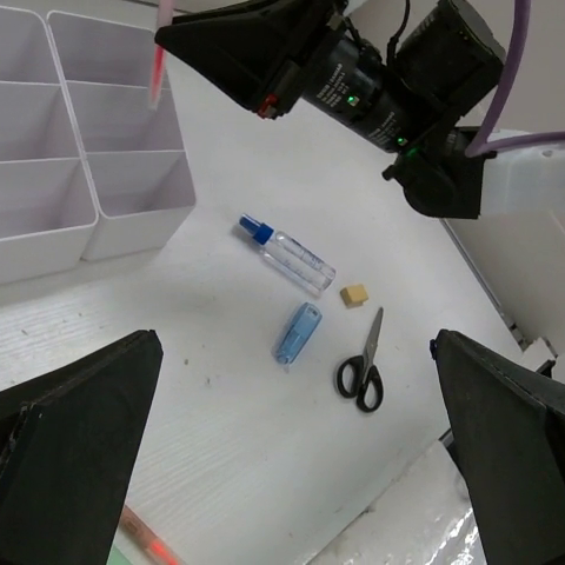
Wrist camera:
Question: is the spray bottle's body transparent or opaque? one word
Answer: Transparent

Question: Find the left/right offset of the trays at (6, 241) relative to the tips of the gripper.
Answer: Seen from the wrist camera, the trays at (6, 241) is offset from the fingertips by 205 mm to the left.

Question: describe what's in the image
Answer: A black robot arm holds a thin reddish stick near pale compartment bins, over a white table with a clear blue-capped spray bottle, a light blue object, a small tan block and black-handled scissors, with dark gripper fingers at the lower edges.

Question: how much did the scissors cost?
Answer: Can't tell the price of the scissors from a photo.

